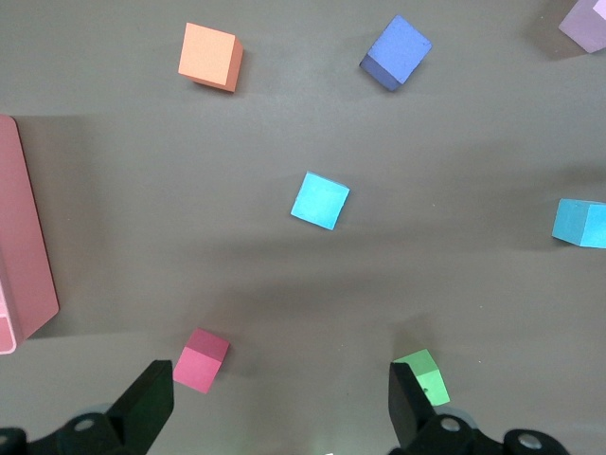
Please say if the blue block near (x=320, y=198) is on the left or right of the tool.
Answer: right
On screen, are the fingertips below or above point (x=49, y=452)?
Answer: above
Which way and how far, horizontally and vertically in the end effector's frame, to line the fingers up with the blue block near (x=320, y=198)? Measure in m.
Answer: 0.029 to the right and 0.077 up
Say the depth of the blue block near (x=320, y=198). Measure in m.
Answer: 0.486
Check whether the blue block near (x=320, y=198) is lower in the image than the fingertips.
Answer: no
